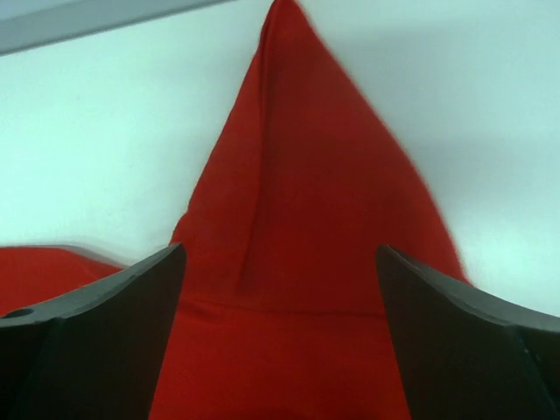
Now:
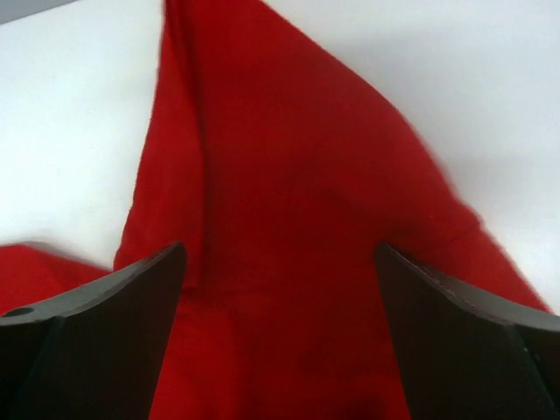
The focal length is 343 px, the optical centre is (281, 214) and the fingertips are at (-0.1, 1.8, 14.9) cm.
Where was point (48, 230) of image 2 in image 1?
[92, 233]
